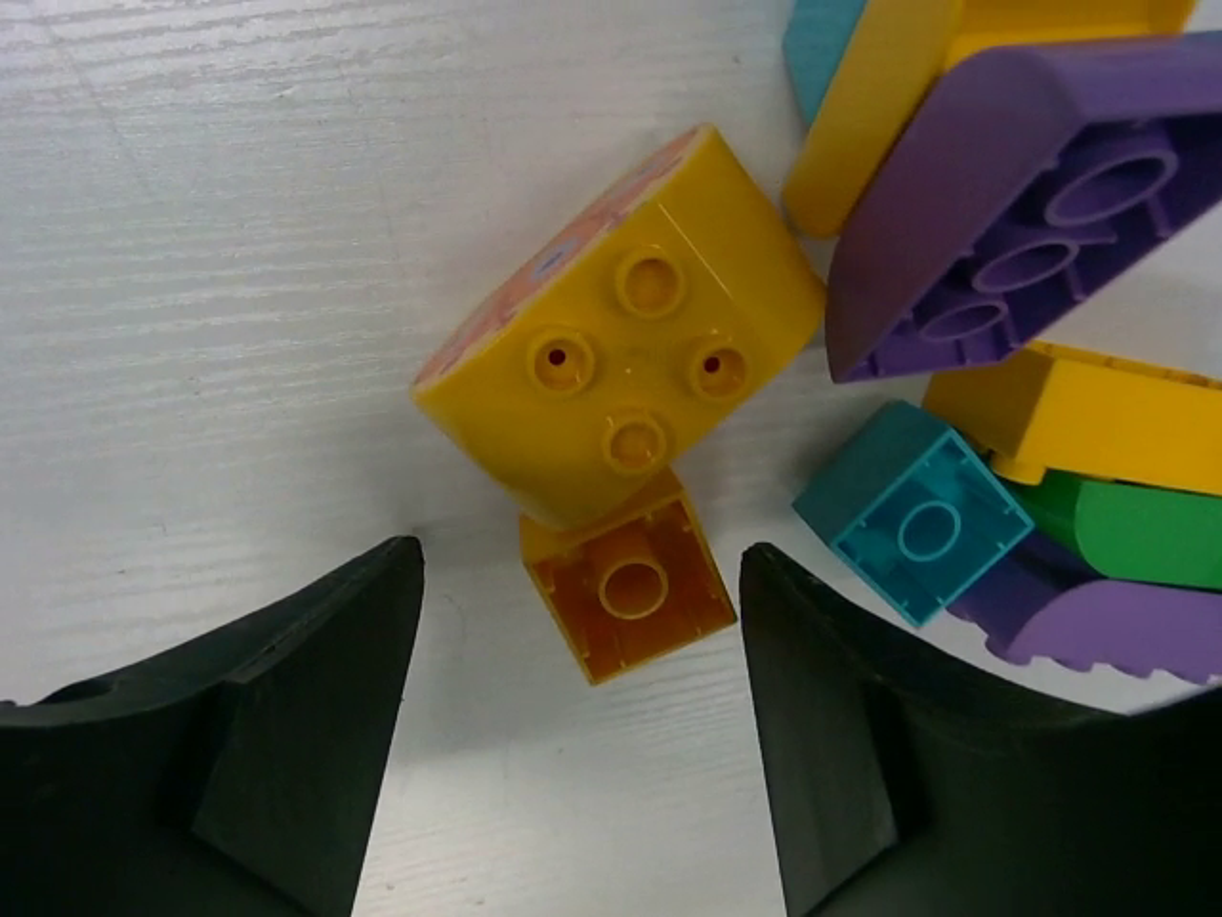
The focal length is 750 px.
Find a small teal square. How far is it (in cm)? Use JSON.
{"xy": [905, 505], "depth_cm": 14.4}
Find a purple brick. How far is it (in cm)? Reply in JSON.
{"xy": [1051, 163], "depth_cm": 7.4}
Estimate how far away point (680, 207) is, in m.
0.10
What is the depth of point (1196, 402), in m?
0.13
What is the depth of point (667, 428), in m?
0.11
